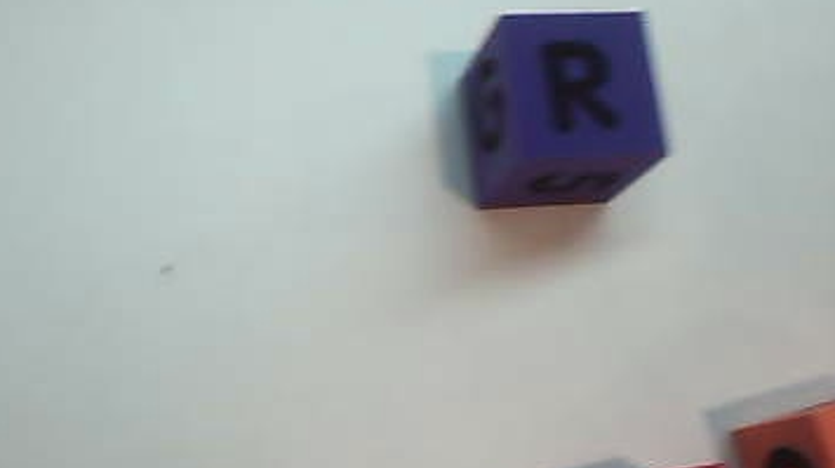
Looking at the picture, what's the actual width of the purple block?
Around 6.6 cm
